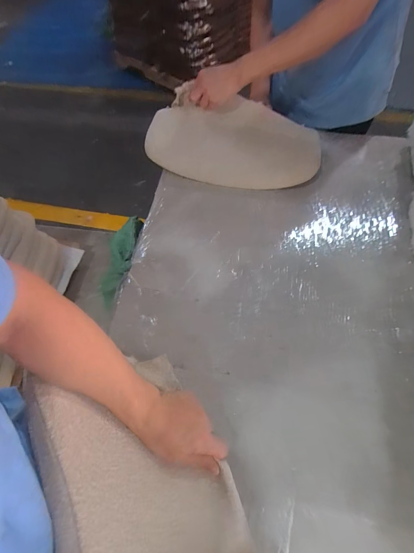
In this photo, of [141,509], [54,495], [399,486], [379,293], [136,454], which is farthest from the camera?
[379,293]

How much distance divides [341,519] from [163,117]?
918mm

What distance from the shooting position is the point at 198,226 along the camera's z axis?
723 mm

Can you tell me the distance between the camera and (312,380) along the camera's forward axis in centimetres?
54.0

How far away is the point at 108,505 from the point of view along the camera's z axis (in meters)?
0.322

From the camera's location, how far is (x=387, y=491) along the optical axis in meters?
0.458

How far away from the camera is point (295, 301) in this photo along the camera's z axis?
0.619 m

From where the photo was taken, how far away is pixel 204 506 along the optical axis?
413mm

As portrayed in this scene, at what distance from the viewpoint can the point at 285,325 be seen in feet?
1.956

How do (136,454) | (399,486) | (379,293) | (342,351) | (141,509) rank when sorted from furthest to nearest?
(379,293) → (342,351) → (399,486) → (136,454) → (141,509)

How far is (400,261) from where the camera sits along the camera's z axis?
674 millimetres

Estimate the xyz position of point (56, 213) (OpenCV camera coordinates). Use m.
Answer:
(-0.865, -0.365, 1.693)

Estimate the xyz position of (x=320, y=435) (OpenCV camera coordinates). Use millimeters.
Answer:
(186, 261, 499)

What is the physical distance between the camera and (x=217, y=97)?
2.511ft

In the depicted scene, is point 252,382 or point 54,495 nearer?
point 54,495

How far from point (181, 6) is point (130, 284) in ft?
6.059

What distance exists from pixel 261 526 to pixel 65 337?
0.396 m

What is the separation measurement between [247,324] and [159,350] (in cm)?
17.8

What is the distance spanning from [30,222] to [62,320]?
1.134 metres

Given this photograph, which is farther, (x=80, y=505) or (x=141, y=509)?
(x=141, y=509)

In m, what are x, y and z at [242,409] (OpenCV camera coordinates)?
(0.062, 0.232, 0.528)

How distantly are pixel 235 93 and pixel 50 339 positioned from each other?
75.1 centimetres

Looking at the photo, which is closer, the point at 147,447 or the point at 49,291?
the point at 49,291
